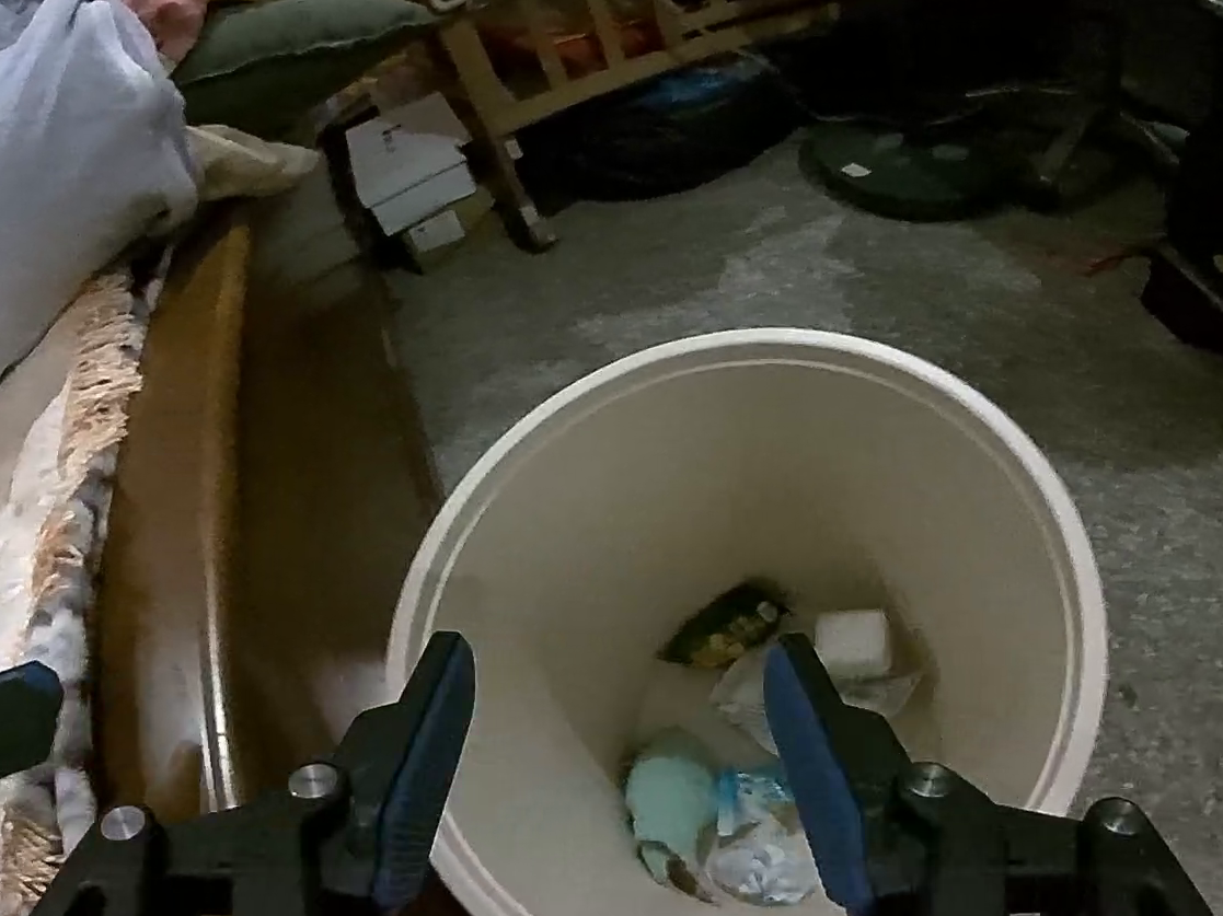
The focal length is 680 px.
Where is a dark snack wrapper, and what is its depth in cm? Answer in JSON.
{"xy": [729, 623], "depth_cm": 44.4}
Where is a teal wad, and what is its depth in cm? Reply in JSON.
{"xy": [669, 798], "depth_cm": 36.9}
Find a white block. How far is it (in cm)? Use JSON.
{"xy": [855, 639], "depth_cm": 39.1}
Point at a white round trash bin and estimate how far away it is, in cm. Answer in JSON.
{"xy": [1051, 579], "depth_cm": 19.9}
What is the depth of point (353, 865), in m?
0.07
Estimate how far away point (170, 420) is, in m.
0.25
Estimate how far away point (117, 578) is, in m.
0.20
